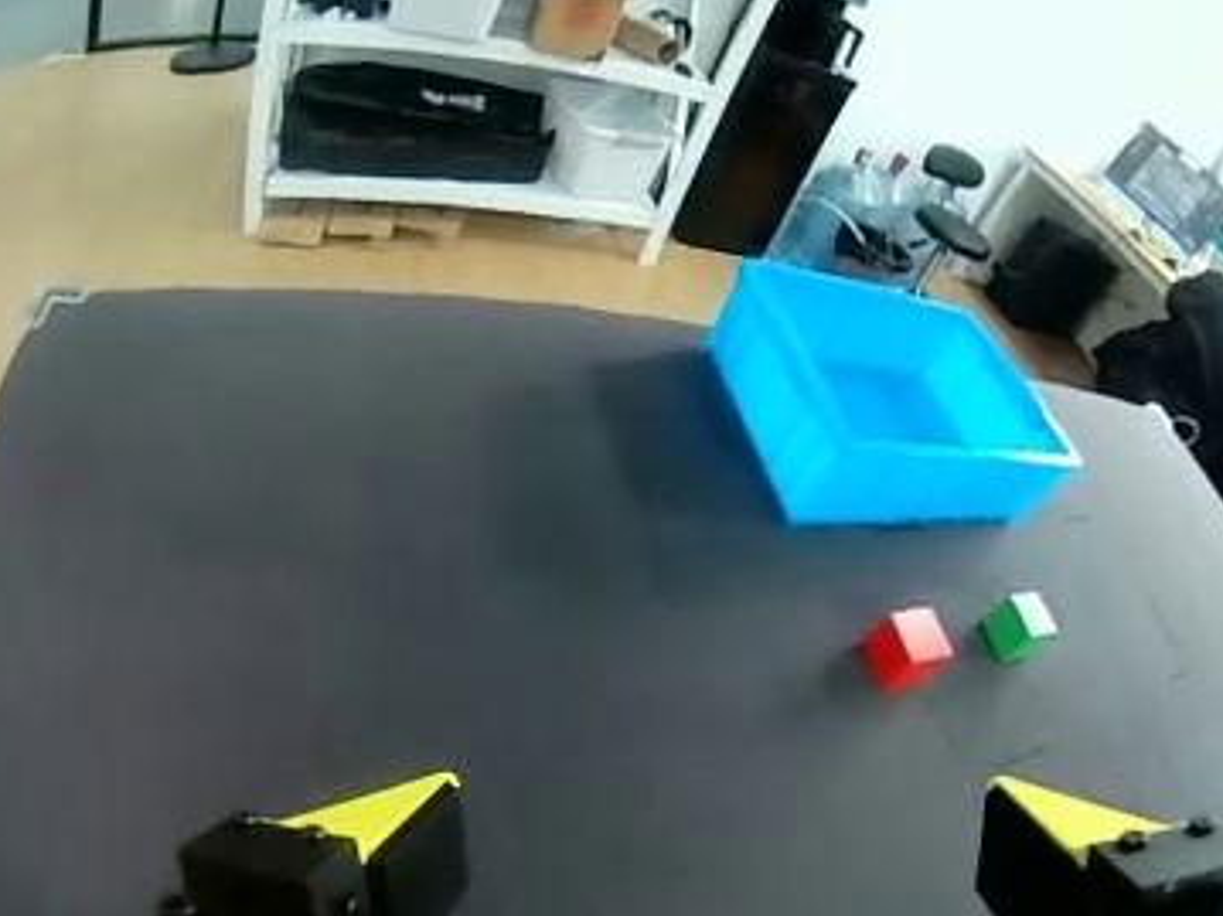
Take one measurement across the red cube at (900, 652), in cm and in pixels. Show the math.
True span ≈ 4.2 cm
Edges: (870, 667), (943, 631)
Span in the image = sqrt((943 - 870)^2 + (667 - 631)^2) = 81 px
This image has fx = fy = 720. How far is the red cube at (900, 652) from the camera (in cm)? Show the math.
Distance = focal length * true span / span in the image = 720 * 4.2 / 81 = 37.3 cm
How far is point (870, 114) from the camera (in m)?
2.13
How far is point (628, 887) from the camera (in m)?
0.24
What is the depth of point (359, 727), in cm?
24.0
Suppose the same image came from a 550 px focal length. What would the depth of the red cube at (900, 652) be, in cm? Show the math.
Distance = focal length * true span / span in the image = 550 * 4.2 / 81 = 28.5 cm
